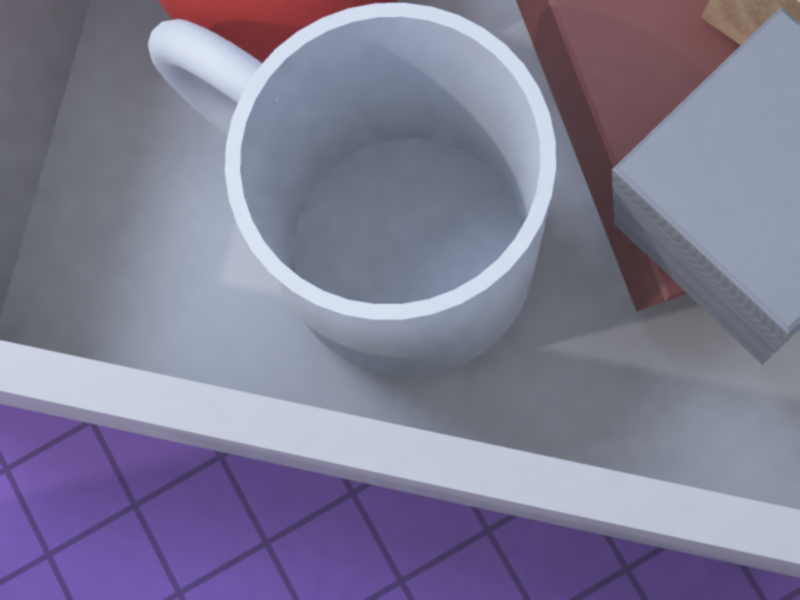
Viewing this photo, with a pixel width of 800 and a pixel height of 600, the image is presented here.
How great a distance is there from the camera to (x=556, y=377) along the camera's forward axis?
303 mm

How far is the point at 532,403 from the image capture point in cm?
30.2

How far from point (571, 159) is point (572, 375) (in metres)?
0.06

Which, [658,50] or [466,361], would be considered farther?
[466,361]

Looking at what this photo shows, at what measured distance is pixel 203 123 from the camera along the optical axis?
322 mm

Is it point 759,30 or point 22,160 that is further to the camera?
point 22,160

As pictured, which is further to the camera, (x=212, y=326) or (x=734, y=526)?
(x=212, y=326)

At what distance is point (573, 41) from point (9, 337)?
16.2 centimetres

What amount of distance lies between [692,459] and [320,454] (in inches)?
4.35

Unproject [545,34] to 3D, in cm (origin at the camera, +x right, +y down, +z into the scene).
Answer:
(3.5, -6.3, 28.4)

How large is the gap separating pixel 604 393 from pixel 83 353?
13.4 centimetres

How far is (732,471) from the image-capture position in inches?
11.65

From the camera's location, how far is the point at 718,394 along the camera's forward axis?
300 mm

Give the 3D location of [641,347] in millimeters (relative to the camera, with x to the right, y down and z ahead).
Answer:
(61, 12, 303)

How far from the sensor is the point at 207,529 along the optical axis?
30.3 centimetres

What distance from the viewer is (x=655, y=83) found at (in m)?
0.27

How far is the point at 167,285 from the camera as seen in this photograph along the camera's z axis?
1.029 ft

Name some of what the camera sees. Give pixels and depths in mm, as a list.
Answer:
- mug (381, 175): 312 mm
